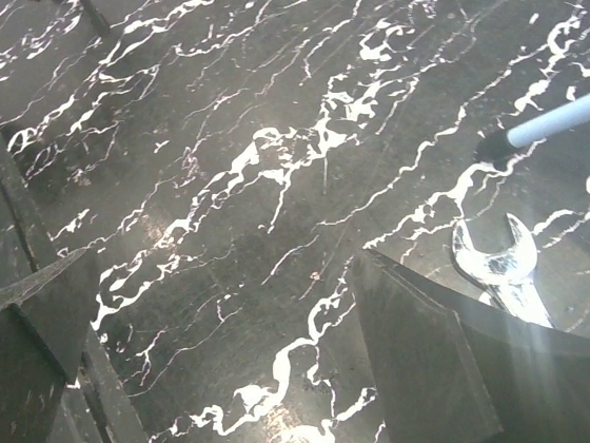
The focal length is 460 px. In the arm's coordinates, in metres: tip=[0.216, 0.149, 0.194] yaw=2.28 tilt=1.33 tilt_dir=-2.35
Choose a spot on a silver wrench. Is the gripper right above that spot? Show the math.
Silver wrench: pixel (500, 270)
Spot straight below the gripper: (313, 338)
Offset right in the picture: about 0.119 m
Offset up in the picture: about 0.031 m
Picture right, in the arm's axes = (cos(yaw), sin(yaw)) = (cos(2.28), sin(2.28)) = (-0.651, 0.759)
Picture up, in the arm's axes = (-sin(yaw), cos(yaw)) = (-0.759, -0.651)
Move = offset right * picture right + offset up * picture up = 0.119 * (-0.651, 0.759) + 0.031 * (-0.759, -0.651) = (-0.101, 0.070) m
New position = tip + move = (0.216, 0.149) + (-0.101, 0.070) = (0.115, 0.219) m
Length of the move = sqrt((-0.101)^2 + 0.070^2) = 0.123 m
Lined up (within 0.02 m)? 0.123 >= 0.02, so no
